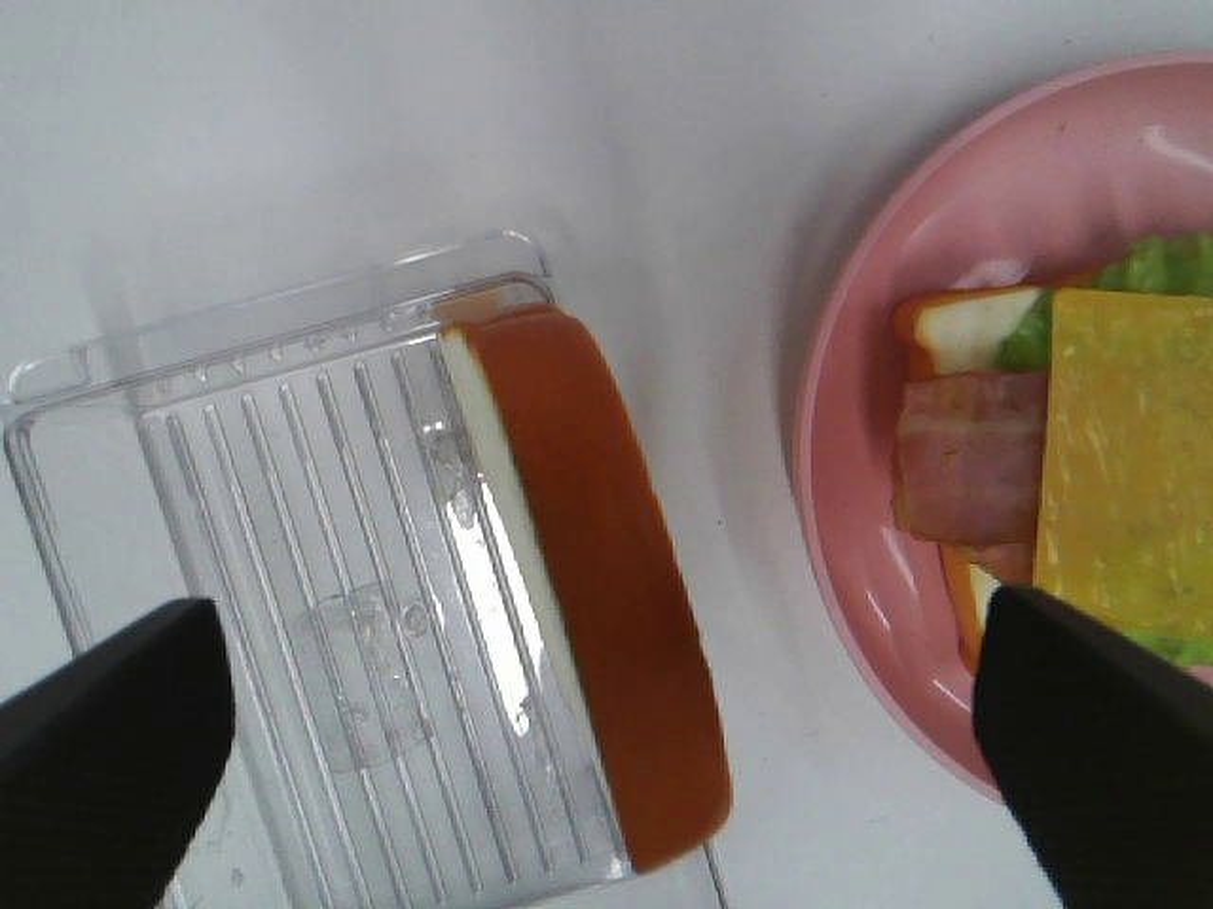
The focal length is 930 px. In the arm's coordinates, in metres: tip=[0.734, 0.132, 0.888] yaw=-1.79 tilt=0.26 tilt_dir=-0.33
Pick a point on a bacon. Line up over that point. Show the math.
Bacon: at (971, 427)
Spot straight below the gripper: (596, 613)
Gap right in the picture ≈ 0.100 m
Gap up in the picture ≈ 0.018 m
Picture right, in the arm's axes = (cos(yaw), sin(yaw)) = (cos(-1.79), sin(-1.79)) = (-0.217, -0.976)
Picture up, in the arm's axes = (-sin(yaw), cos(yaw)) = (0.976, -0.217)
Move = gap right · picture right + gap up · picture up = 0.100 · (-0.217, -0.976) + 0.018 · (0.976, -0.217) = (-0.004, -0.102) m
Target = tip + move = (0.734, 0.132) + (-0.004, -0.102) = (0.730, 0.030) m
Length of the move = √((-0.004)² + (-0.102)²) = 0.102 m
Already lined up (within 0.02 m)? 0.102 ≥ 0.02, so no
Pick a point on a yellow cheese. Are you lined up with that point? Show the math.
Yellow cheese: at (1126, 493)
Spot straight below the gripper: (596, 613)
Gap right in the picture ≈ 0.140 m
Gap up in the picture ≈ 0.001 m
Picture right, in the arm's axes = (cos(yaw), sin(yaw)) = (cos(-1.79), sin(-1.79)) = (-0.217, -0.976)
Picture up, in the arm's axes = (-sin(yaw), cos(yaw)) = (0.976, -0.217)
Move = gap right · picture right + gap up · picture up = 0.140 · (-0.217, -0.976) + 0.001 · (0.976, -0.217) = (-0.029, -0.137) m
Target = tip + move = (0.734, 0.132) + (-0.029, -0.137) = (0.705, -0.005) m
Length of the move = √((-0.029)² + (-0.137)²) = 0.140 m
Lined up (within 0.02 m)? 0.140 ≥ 0.02, so no
